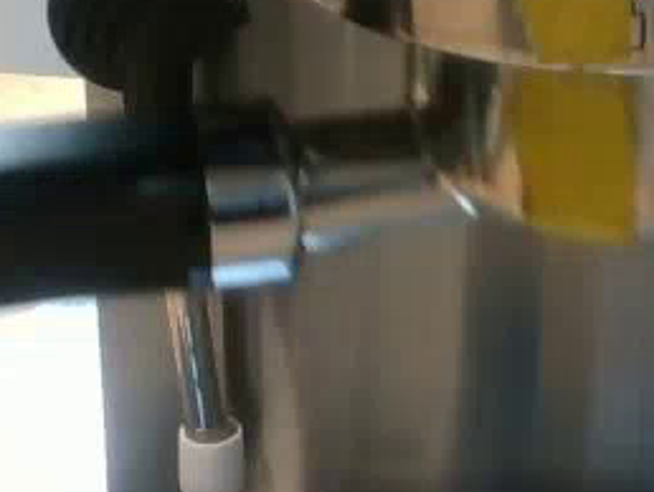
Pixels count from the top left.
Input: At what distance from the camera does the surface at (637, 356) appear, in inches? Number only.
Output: 11.5
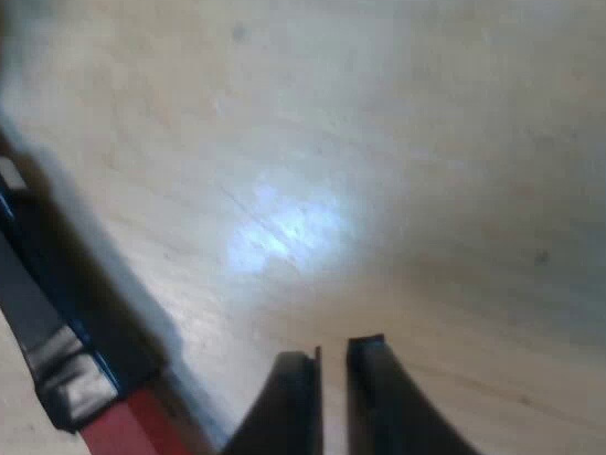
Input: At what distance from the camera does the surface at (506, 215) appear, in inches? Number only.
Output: 8.1
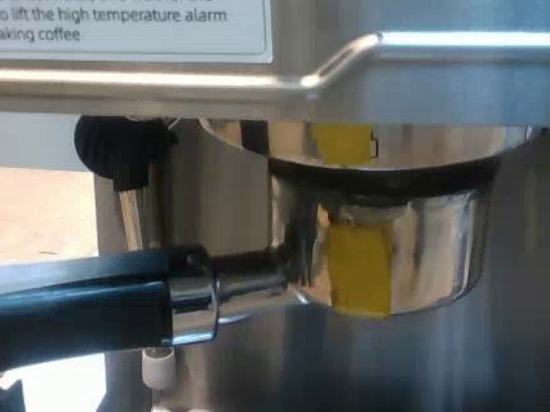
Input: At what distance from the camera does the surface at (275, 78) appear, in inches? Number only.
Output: 5.6
